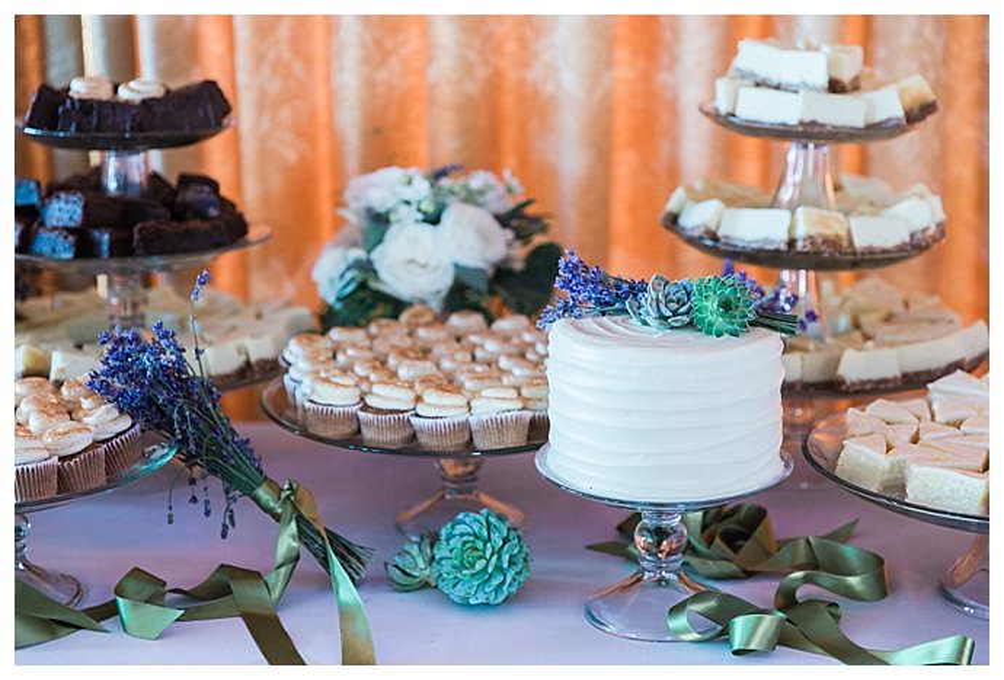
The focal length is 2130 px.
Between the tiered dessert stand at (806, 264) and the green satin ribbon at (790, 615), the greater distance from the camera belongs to the tiered dessert stand.
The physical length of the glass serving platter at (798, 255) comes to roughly 27cm.
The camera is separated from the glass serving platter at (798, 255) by 212cm.
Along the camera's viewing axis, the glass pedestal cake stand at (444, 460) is 211cm out.
